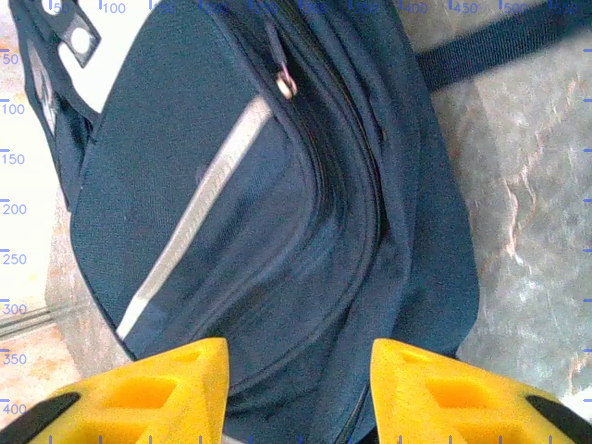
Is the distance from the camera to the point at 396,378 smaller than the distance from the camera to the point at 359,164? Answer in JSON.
{"answer": true}

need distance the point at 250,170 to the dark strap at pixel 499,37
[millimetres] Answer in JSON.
{"answer_mm": 144}

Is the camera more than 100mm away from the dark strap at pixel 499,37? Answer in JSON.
{"answer": true}

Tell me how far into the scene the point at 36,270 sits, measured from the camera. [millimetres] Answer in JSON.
{"answer_mm": 757}

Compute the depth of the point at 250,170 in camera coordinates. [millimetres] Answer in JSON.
{"answer_mm": 194}

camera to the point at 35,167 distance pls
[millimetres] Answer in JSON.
{"answer_mm": 596}

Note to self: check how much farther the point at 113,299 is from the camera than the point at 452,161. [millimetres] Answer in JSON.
{"answer_mm": 89}

